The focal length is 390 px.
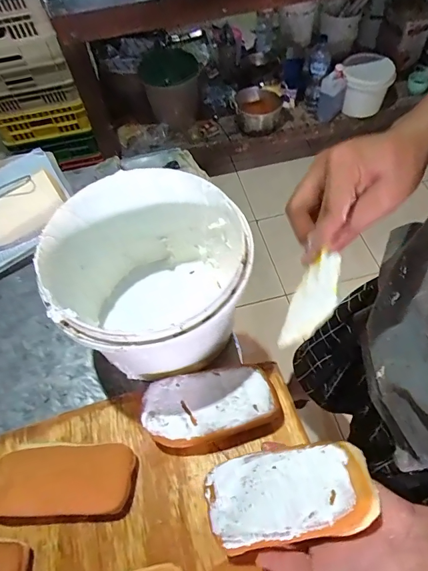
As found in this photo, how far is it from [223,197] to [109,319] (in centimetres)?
23.8

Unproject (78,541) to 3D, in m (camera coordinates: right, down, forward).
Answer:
(-0.142, 0.269, 0.405)

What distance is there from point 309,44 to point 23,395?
6.487ft

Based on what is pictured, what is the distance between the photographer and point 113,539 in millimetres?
405

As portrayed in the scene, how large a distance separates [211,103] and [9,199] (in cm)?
137.8

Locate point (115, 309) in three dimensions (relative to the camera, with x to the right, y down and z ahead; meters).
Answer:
(-0.140, 0.035, 0.548)

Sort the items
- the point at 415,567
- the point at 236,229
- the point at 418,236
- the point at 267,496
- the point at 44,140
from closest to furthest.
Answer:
the point at 415,567, the point at 267,496, the point at 418,236, the point at 236,229, the point at 44,140

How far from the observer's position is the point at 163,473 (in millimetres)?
434

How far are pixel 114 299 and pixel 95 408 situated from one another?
0.522ft

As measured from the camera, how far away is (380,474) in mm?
468

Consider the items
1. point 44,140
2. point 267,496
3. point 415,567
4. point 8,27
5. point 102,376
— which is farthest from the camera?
point 44,140

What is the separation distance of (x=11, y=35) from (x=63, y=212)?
1.331 meters

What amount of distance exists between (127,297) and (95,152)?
140.7 cm

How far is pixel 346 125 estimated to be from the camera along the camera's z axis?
1.734 metres

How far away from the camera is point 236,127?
5.478 ft

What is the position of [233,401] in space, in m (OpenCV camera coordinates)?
(0.022, 0.131, 0.434)

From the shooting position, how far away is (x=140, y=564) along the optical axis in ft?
1.269

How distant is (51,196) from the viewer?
627 mm

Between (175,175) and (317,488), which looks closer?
(317,488)

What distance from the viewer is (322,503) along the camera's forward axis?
0.292 metres

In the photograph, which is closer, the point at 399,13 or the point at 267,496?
the point at 267,496

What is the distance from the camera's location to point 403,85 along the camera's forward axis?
182.3cm

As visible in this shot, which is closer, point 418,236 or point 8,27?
point 418,236
